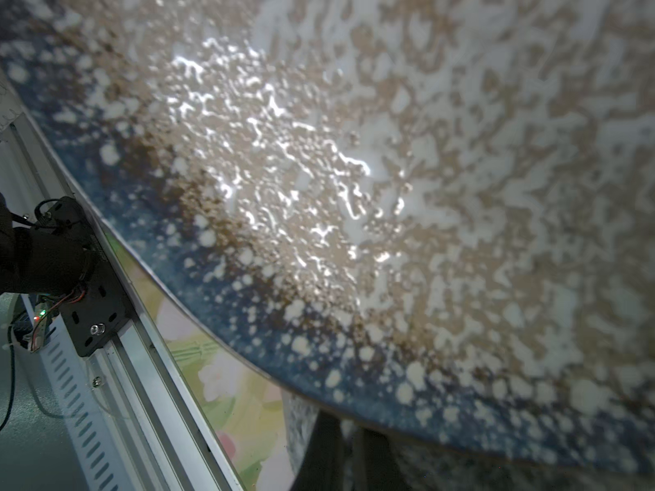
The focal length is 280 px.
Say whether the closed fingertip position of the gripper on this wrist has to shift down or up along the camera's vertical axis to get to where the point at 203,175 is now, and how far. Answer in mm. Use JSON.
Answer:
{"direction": "up", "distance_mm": 70}

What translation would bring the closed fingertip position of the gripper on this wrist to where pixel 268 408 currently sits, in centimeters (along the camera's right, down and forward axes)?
(-6.1, 9.4, 17.0)

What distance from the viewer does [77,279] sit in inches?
13.14

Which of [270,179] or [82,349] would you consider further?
[82,349]

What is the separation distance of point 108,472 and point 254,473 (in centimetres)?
15.4

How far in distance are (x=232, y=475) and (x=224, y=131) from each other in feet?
0.957

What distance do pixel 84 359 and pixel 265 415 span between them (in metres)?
0.222

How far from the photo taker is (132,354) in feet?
1.036

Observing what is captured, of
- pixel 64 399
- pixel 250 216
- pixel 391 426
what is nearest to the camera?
pixel 391 426

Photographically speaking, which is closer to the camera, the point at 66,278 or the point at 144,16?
the point at 144,16

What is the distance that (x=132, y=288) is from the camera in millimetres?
336

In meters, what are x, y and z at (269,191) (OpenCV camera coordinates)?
(-0.018, -0.016, 0.089)

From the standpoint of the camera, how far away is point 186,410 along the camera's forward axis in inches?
11.26

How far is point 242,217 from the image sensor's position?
88mm

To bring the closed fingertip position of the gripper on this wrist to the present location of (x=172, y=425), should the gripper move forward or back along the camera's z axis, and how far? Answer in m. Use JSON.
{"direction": "forward", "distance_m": 0.190}

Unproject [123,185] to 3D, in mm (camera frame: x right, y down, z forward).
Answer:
(-57, -16, 81)

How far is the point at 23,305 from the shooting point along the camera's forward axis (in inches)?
13.51

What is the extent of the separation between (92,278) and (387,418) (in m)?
0.399

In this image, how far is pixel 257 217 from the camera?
3.48 inches

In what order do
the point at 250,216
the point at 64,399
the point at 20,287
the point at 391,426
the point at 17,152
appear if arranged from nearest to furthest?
the point at 391,426 → the point at 250,216 → the point at 20,287 → the point at 64,399 → the point at 17,152

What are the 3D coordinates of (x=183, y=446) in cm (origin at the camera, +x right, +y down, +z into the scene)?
(-13.8, 18.1, 27.8)

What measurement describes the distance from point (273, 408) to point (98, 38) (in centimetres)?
27.0

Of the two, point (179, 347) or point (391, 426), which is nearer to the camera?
point (391, 426)

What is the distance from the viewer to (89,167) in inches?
3.09

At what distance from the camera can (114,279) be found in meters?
0.337

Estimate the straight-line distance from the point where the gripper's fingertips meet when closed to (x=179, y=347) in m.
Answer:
0.269

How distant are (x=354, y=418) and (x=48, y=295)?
1.365 ft
